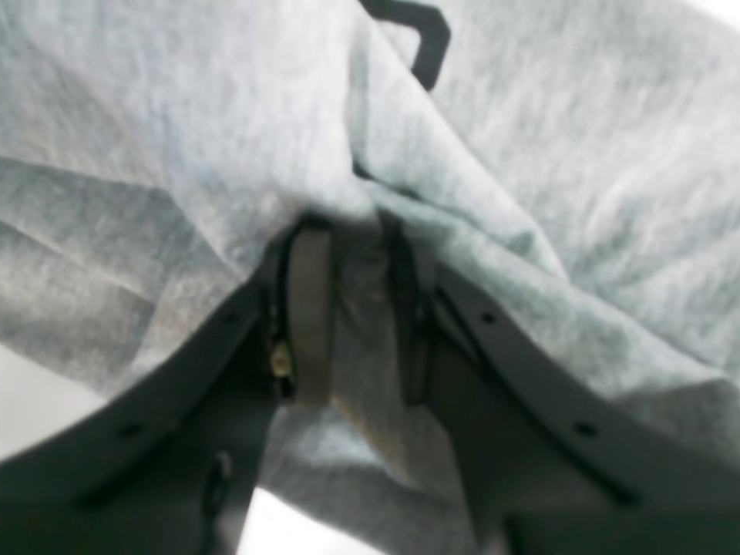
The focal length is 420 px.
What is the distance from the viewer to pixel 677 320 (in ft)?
0.486

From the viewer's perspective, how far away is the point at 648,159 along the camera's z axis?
142 mm

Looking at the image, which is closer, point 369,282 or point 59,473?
point 59,473

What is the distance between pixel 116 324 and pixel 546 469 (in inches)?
6.76

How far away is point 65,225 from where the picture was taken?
0.553 ft

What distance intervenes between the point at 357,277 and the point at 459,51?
0.082 meters

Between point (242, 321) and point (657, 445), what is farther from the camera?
point (242, 321)

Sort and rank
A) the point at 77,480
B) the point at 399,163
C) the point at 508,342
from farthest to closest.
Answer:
the point at 399,163, the point at 508,342, the point at 77,480

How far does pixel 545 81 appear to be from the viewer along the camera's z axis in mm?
140

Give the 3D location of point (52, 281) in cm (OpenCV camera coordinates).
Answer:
(-13.5, 0.2, 17.6)

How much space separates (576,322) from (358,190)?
0.087m

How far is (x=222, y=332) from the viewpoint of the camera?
4.07 inches

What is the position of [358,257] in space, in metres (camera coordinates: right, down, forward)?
(-0.004, -0.007, 0.149)

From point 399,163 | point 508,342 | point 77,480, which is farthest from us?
point 399,163

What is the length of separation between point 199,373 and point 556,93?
13.7 cm

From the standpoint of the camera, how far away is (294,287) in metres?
0.122

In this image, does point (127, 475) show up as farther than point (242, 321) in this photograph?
No

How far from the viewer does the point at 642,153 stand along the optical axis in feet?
0.464

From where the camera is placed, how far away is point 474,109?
0.144m

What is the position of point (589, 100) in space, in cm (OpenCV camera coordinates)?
(7.2, -5.8, 14.0)

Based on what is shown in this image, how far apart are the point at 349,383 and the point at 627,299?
0.102 metres

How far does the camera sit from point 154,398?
0.267 ft

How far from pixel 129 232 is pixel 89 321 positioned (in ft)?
0.146
